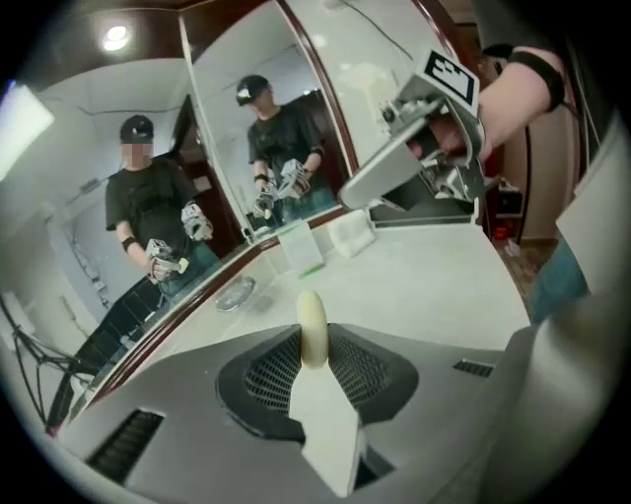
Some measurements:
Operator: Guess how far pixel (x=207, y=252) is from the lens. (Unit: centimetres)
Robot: 82.9
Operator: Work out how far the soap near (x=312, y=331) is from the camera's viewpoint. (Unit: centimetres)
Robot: 10.5
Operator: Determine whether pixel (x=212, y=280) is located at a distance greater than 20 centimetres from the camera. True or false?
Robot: True.
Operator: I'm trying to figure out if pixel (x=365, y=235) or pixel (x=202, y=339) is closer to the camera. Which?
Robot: pixel (x=202, y=339)
